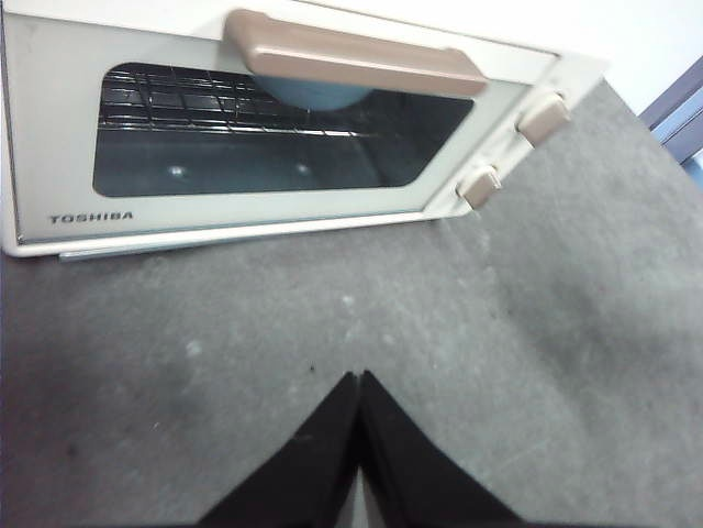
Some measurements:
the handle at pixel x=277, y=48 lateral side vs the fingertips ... left
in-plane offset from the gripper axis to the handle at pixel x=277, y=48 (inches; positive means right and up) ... [-1, 3]
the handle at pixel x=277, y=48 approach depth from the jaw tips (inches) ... 4
